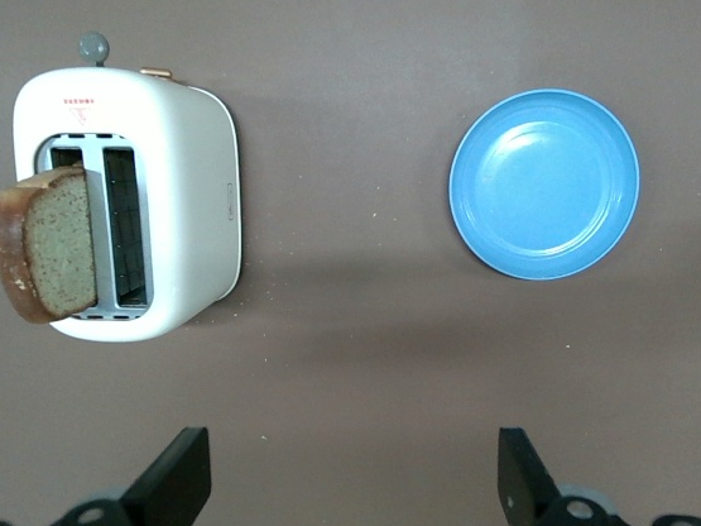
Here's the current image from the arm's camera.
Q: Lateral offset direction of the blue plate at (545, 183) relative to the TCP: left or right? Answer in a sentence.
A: Relative to the end effector, the blue plate at (545, 183) falls on the right.
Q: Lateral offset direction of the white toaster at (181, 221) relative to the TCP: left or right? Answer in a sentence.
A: Relative to the end effector, the white toaster at (181, 221) falls on the left.
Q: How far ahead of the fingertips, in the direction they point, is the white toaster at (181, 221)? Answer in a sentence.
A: The axial distance from the jaws to the white toaster at (181, 221) is 23.9 cm.
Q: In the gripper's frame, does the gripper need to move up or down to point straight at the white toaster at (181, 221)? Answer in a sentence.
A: For pointing at the white toaster at (181, 221), the required vertical shift in the gripper's frame is up.
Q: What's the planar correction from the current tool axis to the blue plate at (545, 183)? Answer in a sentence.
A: In gripper coordinates, pointing the fingers straight at the blue plate at (545, 183) calls for a shift of 18.0 cm to the right and 10.3 cm up.
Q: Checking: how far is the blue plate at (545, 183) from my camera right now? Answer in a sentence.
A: The blue plate at (545, 183) has a depth from the camera of 52.8 cm.
